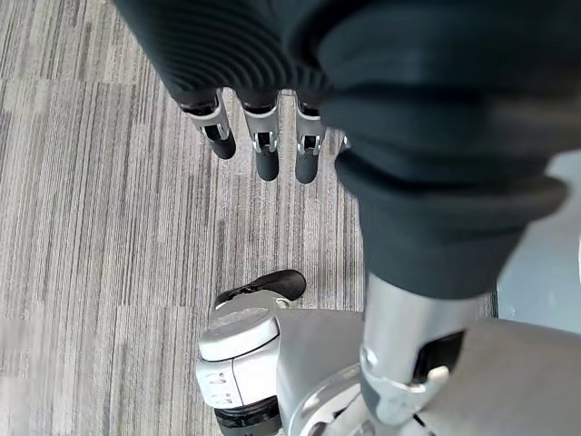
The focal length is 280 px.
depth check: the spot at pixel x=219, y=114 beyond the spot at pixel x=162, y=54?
Yes
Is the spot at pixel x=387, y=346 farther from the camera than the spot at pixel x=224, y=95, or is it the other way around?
The spot at pixel x=224, y=95
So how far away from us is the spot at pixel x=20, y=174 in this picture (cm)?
53.2 cm
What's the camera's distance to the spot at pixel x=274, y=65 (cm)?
7.6 cm
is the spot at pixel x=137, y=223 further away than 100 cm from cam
No
